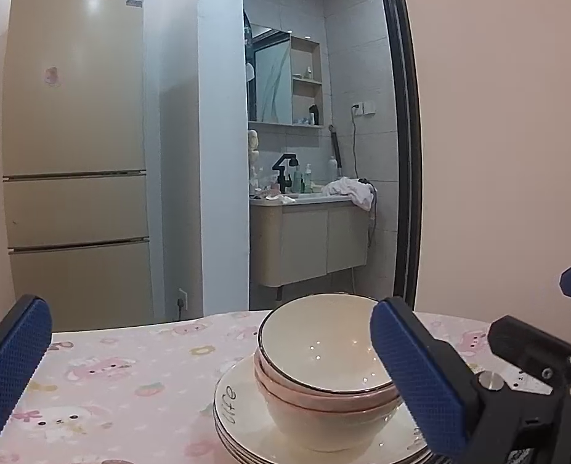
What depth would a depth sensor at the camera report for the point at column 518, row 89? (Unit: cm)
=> About 54.4 cm from the camera.
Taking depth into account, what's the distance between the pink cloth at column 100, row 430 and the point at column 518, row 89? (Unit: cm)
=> 76.5 cm
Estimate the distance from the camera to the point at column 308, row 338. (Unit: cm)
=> Around 29.0 cm.
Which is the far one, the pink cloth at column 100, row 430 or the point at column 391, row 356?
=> The pink cloth at column 100, row 430 is further away.
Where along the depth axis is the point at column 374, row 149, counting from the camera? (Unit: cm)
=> 230.3 cm, roughly.
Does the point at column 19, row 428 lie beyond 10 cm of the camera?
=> Yes
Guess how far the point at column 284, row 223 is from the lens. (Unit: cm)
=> The depth is 178.3 cm.
